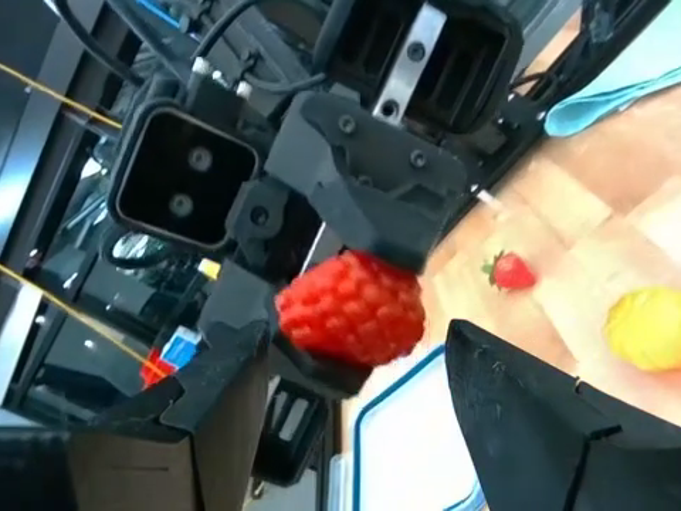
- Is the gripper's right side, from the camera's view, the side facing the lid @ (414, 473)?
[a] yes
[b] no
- [a] yes
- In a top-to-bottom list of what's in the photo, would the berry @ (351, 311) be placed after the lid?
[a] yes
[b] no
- [b] no
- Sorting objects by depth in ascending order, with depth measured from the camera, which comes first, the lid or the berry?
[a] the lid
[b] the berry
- [b] the berry
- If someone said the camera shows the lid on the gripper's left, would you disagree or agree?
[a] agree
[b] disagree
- [b] disagree
